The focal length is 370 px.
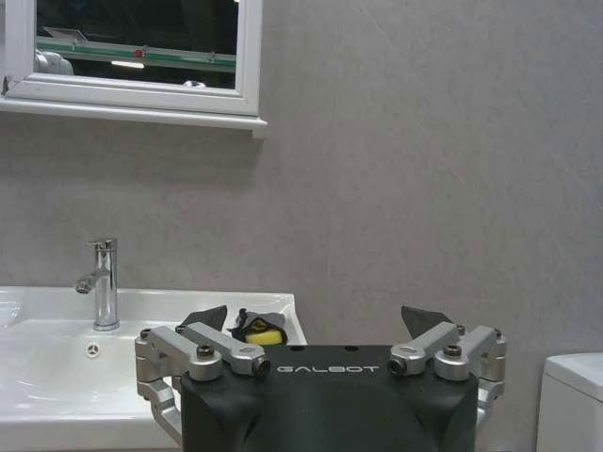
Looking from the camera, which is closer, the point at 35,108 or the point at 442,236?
the point at 35,108

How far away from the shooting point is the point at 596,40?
920 mm

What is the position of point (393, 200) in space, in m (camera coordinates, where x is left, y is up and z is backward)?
(-0.233, 0.068, -0.884)

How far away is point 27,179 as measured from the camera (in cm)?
78.3

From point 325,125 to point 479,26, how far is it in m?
0.456

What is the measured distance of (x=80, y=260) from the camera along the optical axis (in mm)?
805

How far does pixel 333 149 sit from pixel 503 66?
0.481 metres

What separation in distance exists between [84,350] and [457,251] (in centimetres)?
85.4

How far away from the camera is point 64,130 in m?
0.787

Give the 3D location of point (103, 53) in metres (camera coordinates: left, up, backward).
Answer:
(0.384, 0.348, -0.720)

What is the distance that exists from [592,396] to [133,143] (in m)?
1.158

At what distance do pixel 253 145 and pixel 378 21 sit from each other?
41.7cm

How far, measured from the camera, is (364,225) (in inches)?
34.60

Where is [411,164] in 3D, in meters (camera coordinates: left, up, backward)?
(-0.277, 0.154, -0.884)

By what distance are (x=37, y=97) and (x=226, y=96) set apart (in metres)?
0.351

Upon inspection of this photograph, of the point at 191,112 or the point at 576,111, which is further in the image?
the point at 576,111

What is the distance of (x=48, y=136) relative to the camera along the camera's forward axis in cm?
78.4

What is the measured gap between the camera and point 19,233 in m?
0.786

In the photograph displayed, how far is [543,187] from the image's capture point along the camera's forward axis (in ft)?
3.035

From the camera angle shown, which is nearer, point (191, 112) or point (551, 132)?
point (191, 112)

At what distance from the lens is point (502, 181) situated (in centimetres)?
91.2
